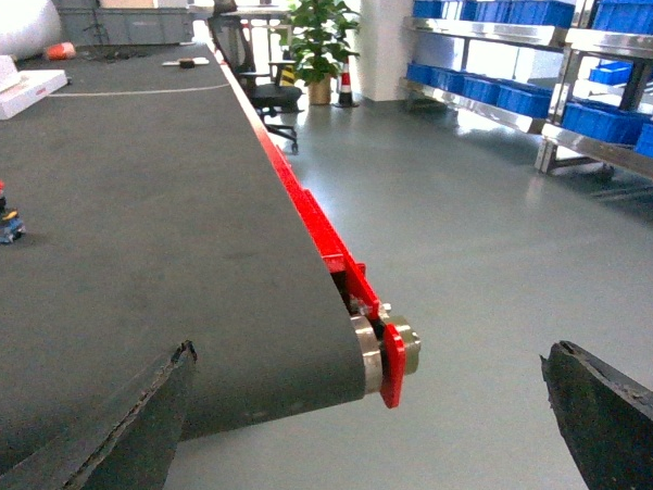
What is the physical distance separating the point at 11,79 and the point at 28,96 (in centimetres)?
6.1

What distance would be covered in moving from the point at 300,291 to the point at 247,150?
0.55 meters

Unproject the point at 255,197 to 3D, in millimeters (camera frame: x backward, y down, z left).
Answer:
(-738, -80, 119)

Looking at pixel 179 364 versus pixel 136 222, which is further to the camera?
pixel 136 222

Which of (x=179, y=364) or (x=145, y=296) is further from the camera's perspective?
(x=145, y=296)

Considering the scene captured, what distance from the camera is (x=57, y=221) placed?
64.7cm

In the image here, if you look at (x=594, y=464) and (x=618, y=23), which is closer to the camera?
(x=594, y=464)

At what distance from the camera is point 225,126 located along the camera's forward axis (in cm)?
110.9

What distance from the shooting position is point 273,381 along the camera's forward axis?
41.0 cm

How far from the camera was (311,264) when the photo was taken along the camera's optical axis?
0.55 metres

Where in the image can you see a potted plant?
(318,35)

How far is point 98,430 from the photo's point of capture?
0.228 ft

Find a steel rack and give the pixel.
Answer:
(479, 108)

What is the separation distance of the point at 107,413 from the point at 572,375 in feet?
0.29

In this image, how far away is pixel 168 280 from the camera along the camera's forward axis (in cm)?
51.7

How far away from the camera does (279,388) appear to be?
41.2cm

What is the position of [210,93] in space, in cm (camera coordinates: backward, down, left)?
(-146.3, -50.2, 38.6)

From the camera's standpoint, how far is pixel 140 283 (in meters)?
0.51

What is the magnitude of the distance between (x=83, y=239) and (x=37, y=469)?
0.61 meters
